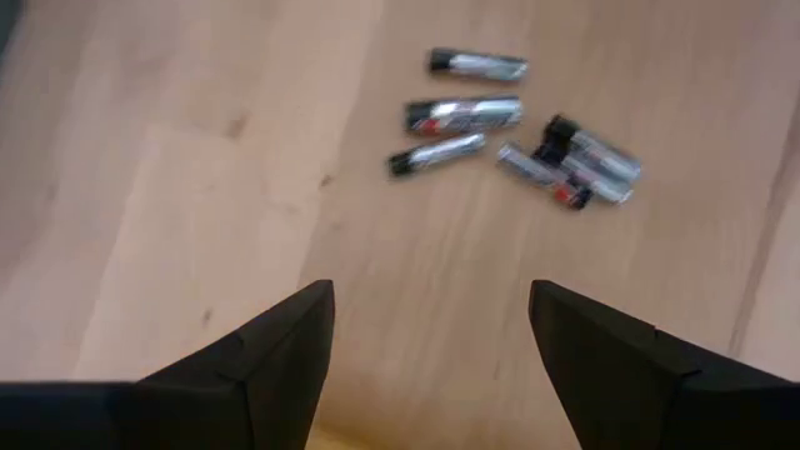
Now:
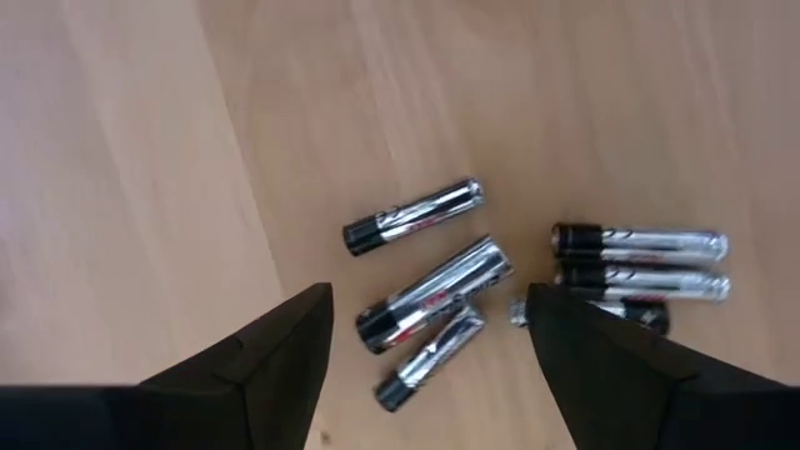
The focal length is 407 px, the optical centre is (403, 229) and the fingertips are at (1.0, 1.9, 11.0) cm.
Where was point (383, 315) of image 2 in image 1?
[426, 110]
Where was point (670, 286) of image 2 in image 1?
[598, 178]
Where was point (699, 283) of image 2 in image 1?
[614, 186]
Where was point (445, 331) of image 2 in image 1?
[456, 140]
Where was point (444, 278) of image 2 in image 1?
[477, 102]
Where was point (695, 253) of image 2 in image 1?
[621, 166]
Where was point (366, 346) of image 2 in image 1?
[406, 119]
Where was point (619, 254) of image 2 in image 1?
[580, 144]
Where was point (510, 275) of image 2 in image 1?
[515, 124]
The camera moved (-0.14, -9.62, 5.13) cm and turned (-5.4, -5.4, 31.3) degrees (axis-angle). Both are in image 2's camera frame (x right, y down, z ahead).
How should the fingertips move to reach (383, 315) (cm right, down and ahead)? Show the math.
In image 1: (426, 110)
Lens distortion: small
With the camera's turn undone = (426, 110) rotated by (5.4, 5.4, -31.3) degrees = (386, 64)
Shift in y = 64 - 315 = -251 px
Pixels from centre = 64 - 229 = -165 px
Depth = (focal length * move down - pixels from centre * move ahead) / shift = (407 * (-9.62) - (-165) * 5.13) / (-251) = (-3915.34 - (-846.45)) / (-251) = -3068.89 / (-251) = 12.2 cm
Right of the camera = (x - centre x) * depth / focal length = (383 - 403) * 12.2 / 407 = -0.6 cm
Down from the camera = (y - centre y) * depth / focal length = (315 - 229) * 12.2 / 407 = 2.6 cm
Offset = (right, down, depth) - fingertips = (-0.6, 2.6, 12.2) - (1.0, 1.9, 11.0) = (-1.6, 0.7, 1.2) cm
Between the fingers? maybe
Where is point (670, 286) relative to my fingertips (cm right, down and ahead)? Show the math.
In image 1: (598, 178)
Lens distortion: small
With the camera's turn undone = (598, 178) rotated by (5.4, 5.4, -31.3) degrees = (581, 24)
Shift in y = 24 - 286 = -262 px
Pixels from centre = 24 - 229 = -205 px
Depth = (focal length * move down - pixels from centre * move ahead) / shift = (407 * (-9.62) - (-205) * 5.13) / (-262) = (-3915.34 - (-1051.65)) / (-262) = -2863.69 / (-262) = 10.9 cm
Right of the camera = (x - centre x) * depth / focal length = (670 - 403) * 10.9 / 407 = 7.2 cm
Down from the camera = (y - centre y) * depth / focal length = (286 - 229) * 10.9 / 407 = 1.5 cm
Offset = (right, down, depth) - fingertips = (7.2, 1.5, 10.9) - (1.0, 1.9, 11.0) = (6.2, -0.4, -0.1) cm
Between the fingers? no
